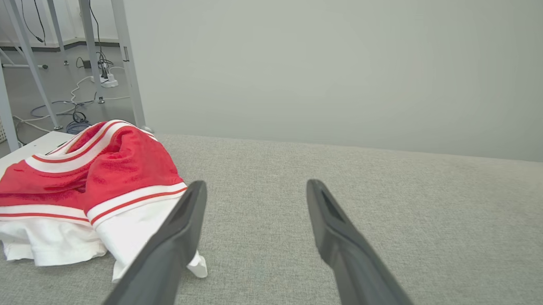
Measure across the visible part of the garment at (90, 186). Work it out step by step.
Actual size ≈ 15.7 cm
Edges: (34, 262), (135, 126)
Apparent size = sqrt((135 - 34)^2 + (262 - 126)^2) = 169 px
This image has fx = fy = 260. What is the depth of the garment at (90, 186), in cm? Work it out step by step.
Distance from the camera = focal length * actual size / apparent size = 260 * 15.7 / 169 = 24.2 cm
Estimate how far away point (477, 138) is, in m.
0.65
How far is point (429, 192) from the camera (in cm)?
34.0
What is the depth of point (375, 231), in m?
0.28
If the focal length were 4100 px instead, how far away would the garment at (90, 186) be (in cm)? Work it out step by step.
Distance from the camera = focal length * actual size / apparent size = 4100 * 15.7 / 169 = 380.9 cm
